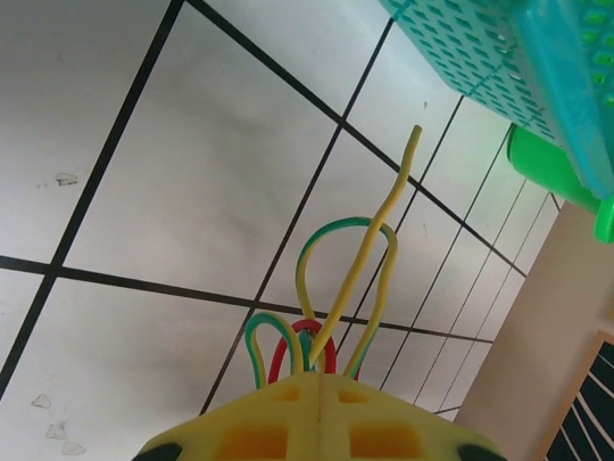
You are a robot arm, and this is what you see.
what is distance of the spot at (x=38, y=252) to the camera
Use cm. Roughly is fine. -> 14 cm
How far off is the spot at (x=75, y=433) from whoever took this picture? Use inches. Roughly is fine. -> 7 in
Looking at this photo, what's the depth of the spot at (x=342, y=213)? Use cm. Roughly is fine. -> 25 cm
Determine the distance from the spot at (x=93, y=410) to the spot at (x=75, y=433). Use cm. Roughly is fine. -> 1 cm
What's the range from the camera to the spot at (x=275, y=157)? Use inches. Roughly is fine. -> 8 in
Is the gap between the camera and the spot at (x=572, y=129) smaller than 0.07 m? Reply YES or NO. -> NO
